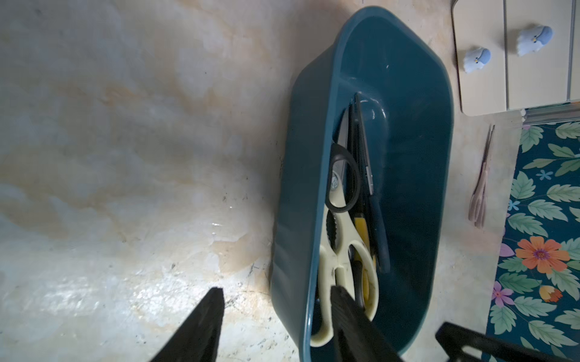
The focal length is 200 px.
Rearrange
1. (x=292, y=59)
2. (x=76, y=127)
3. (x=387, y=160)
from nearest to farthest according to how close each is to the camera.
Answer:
(x=76, y=127) < (x=292, y=59) < (x=387, y=160)

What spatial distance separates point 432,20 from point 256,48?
29.6 centimetres

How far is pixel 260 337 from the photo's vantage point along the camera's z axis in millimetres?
178

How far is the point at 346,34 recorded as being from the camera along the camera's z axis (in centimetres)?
11.4

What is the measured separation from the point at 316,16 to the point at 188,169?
0.17 meters

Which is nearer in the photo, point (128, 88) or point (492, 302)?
point (128, 88)

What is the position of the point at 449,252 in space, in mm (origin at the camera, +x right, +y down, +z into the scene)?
(317, 125, 380)

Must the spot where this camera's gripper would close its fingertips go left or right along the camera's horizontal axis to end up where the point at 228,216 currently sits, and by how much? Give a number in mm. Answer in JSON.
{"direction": "left", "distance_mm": 40}

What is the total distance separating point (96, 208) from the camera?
115mm

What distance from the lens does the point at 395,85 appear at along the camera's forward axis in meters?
0.20

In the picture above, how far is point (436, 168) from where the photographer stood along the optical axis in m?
0.20

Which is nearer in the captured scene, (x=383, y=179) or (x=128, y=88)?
(x=128, y=88)

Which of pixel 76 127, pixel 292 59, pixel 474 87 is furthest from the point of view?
pixel 474 87

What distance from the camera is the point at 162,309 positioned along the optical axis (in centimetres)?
13.6

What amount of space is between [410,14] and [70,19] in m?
0.34

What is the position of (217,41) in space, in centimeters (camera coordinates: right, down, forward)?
(-4.4, -9.2, 14.1)

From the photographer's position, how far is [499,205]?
21.16 inches

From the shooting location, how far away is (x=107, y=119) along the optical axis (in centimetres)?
11.5

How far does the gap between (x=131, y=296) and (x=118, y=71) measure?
128 millimetres

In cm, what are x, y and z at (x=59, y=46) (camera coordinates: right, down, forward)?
(-11.3, -6.5, 10.3)

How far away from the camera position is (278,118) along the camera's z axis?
170 mm

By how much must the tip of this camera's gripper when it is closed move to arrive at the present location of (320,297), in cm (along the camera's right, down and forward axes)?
(2.9, 3.2, 5.8)

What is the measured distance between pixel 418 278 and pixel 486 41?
1.131ft

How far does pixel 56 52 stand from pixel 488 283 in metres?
0.85

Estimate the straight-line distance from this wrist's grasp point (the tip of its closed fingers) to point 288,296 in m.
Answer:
0.05

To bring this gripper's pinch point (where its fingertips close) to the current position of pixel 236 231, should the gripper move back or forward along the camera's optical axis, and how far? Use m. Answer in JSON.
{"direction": "forward", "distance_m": 0.064}

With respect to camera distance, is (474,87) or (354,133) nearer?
(354,133)
